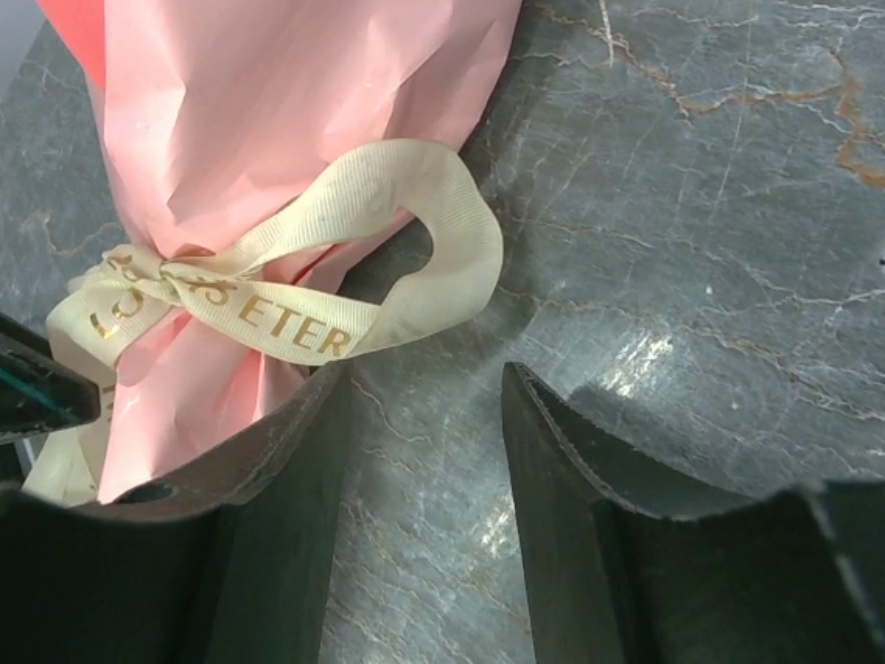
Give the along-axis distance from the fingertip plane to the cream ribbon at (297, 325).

22 mm

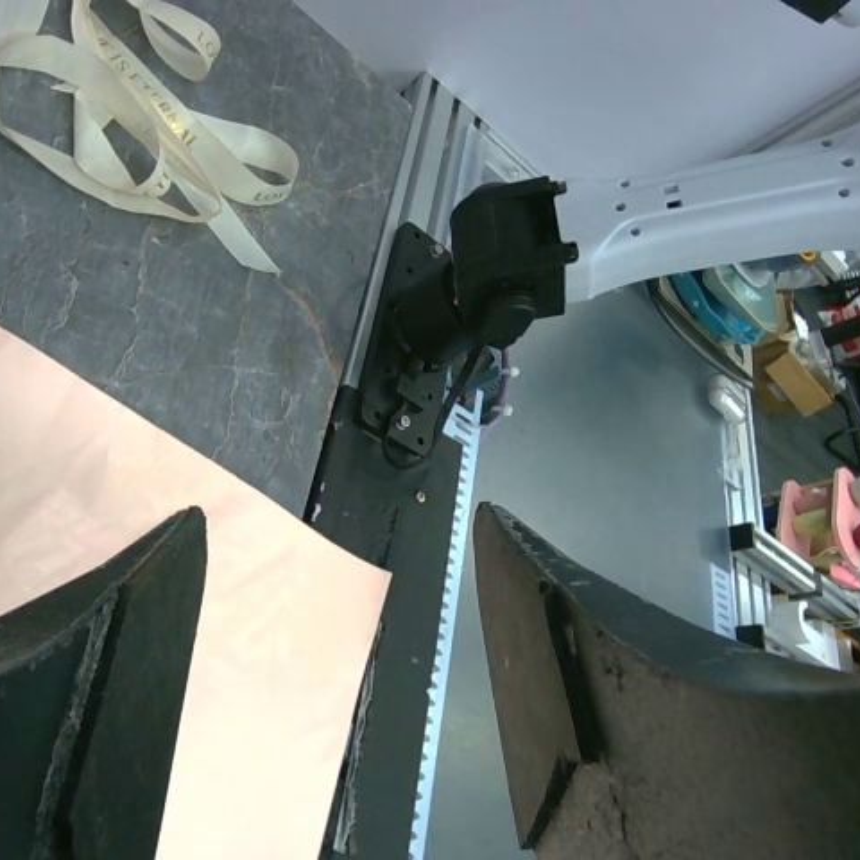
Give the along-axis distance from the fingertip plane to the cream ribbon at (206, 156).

367 mm

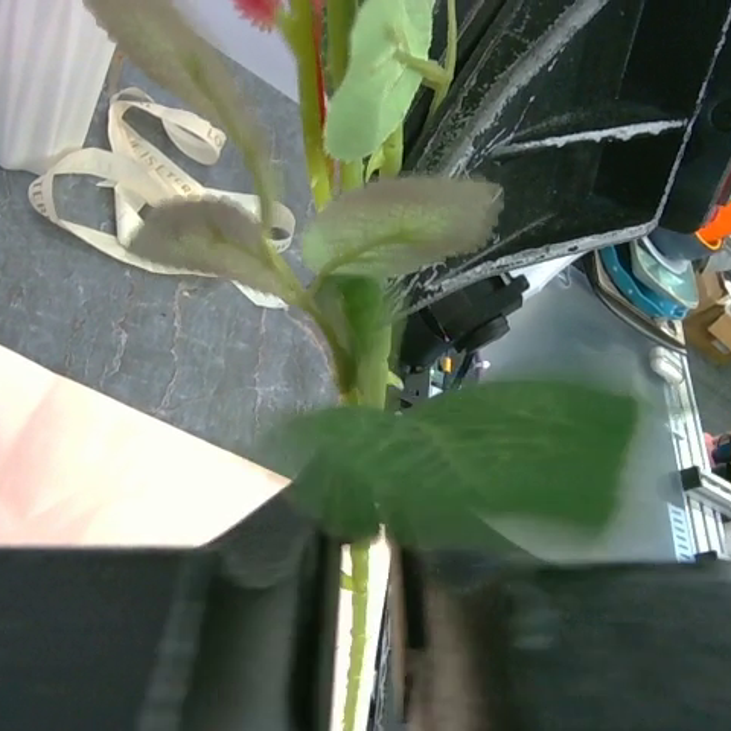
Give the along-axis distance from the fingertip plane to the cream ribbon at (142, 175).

337 mm

